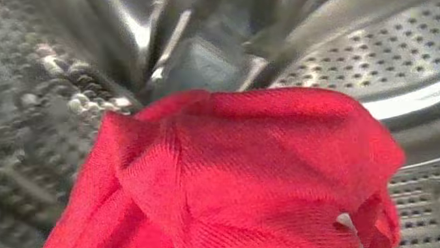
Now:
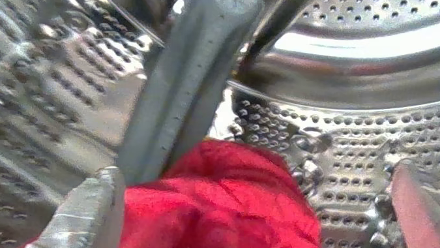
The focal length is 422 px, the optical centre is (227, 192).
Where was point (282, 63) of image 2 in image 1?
hidden
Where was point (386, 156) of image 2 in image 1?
hidden
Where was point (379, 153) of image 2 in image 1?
hidden
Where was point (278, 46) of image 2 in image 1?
hidden
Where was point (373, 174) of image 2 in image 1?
hidden
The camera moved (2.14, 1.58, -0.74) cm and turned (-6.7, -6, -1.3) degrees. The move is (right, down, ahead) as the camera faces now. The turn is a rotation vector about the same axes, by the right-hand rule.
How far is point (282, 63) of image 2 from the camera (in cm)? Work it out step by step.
In image 1: hidden, so can't triangulate
Depth by eye ≈ 49.4 cm
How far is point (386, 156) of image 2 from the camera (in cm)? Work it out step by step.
In image 1: hidden, so can't triangulate
Depth by eye ≈ 41.1 cm
